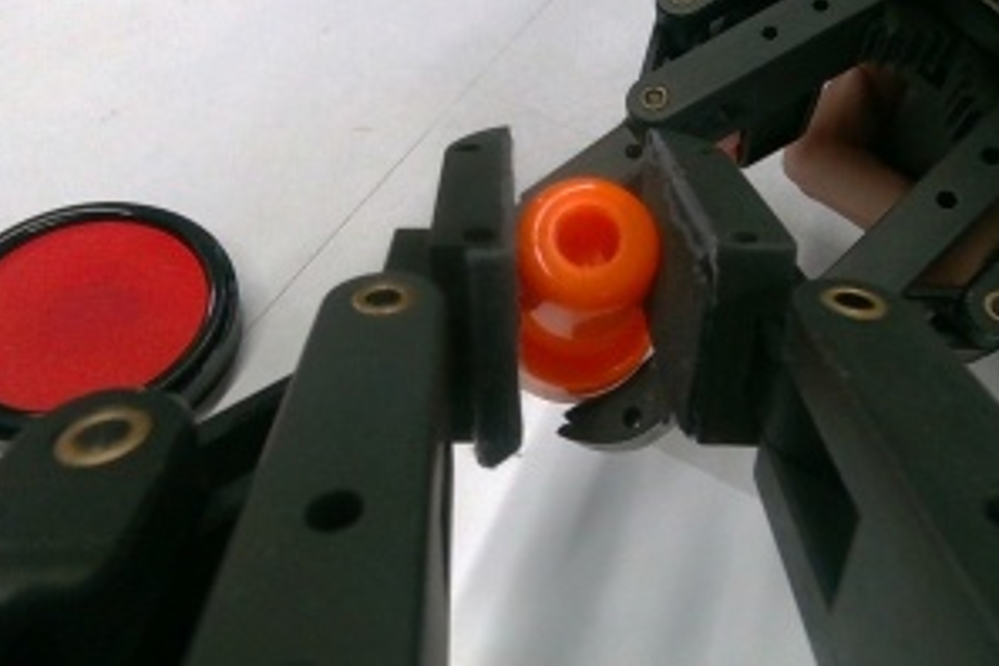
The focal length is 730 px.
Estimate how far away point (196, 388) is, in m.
0.169
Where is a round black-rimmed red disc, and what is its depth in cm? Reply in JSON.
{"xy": [85, 307], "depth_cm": 17.4}
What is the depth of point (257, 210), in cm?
21.5
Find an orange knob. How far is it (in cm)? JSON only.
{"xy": [590, 247], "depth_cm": 10.3}
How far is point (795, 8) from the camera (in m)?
0.128
